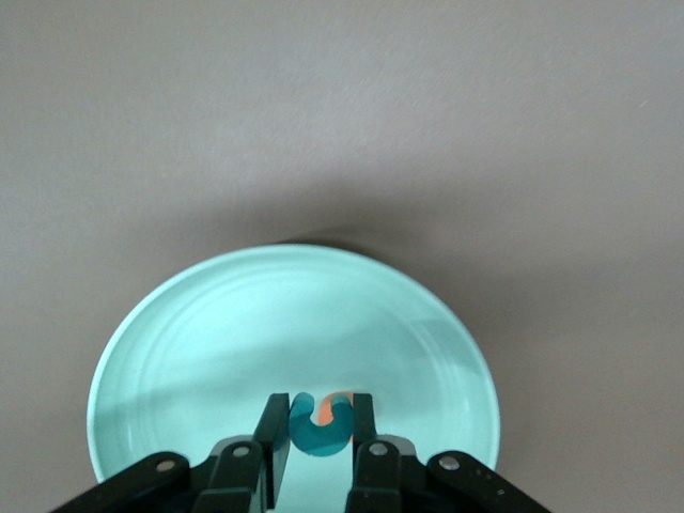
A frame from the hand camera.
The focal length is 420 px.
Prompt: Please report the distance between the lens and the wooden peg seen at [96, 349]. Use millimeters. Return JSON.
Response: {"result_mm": null}

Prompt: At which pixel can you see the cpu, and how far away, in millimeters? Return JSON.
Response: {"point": null, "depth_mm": null}

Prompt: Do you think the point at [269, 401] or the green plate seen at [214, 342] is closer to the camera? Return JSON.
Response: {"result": "point at [269, 401]"}

